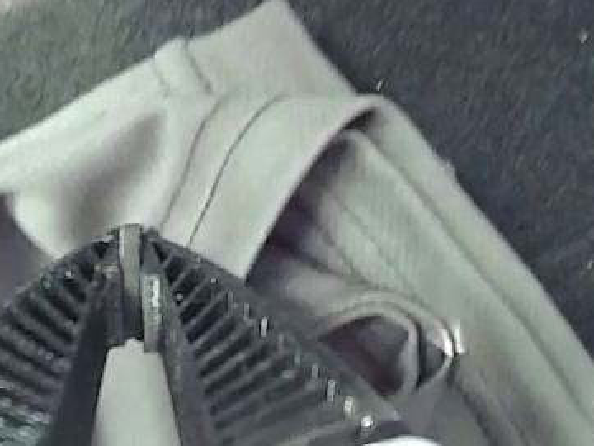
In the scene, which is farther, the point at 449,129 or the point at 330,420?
the point at 449,129

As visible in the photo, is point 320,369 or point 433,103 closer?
point 320,369

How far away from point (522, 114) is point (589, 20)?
0.83 inches

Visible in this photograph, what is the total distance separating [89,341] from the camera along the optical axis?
0.104 meters

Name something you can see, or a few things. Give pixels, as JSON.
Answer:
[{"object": "folded grey shirt", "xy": [240, 159]}]

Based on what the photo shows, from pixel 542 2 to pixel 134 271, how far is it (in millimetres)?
90

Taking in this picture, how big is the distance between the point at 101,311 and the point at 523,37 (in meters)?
0.092

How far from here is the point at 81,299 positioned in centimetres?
10.8

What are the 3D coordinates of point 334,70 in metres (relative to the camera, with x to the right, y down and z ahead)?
(0.007, -0.028, 0.140)

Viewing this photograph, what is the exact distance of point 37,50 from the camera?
13.4cm

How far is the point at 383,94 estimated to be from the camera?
0.470ft

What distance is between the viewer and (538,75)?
0.146 metres

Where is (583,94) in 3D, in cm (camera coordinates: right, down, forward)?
(5.4, -2.4, 14.8)

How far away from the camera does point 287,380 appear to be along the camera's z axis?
97 mm

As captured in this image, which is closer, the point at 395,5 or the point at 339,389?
the point at 339,389

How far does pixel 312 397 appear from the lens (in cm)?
9.5

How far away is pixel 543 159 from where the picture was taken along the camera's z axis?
0.492 ft
